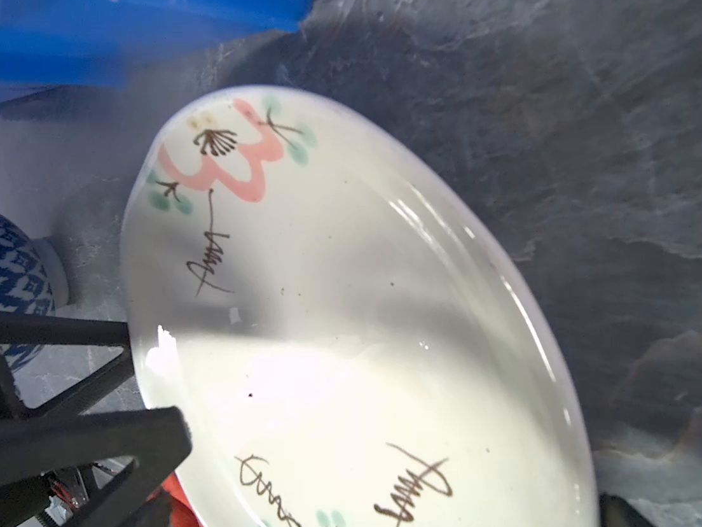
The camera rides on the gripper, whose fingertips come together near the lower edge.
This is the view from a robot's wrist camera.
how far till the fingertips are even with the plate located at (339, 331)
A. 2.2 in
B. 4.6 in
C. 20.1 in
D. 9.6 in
A. 2.2 in
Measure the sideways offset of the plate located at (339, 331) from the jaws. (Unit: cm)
1.3 cm to the left
